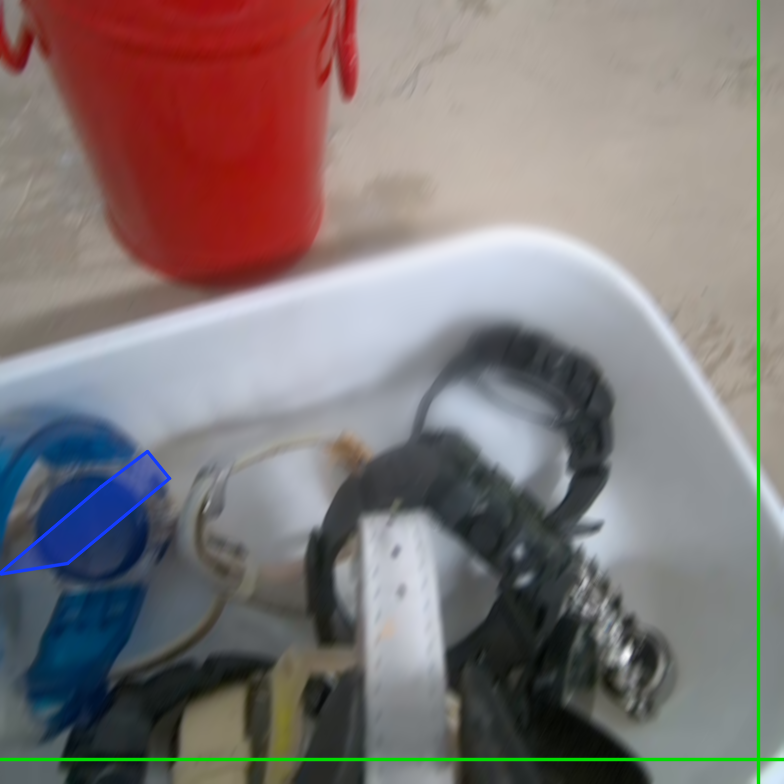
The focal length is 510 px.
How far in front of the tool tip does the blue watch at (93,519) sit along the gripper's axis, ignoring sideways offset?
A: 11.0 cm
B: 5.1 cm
B
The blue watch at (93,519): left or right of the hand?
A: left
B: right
A
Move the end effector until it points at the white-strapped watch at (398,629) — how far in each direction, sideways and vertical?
Left 0.3 cm; up 1.7 cm.
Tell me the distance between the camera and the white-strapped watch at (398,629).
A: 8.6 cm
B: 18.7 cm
A
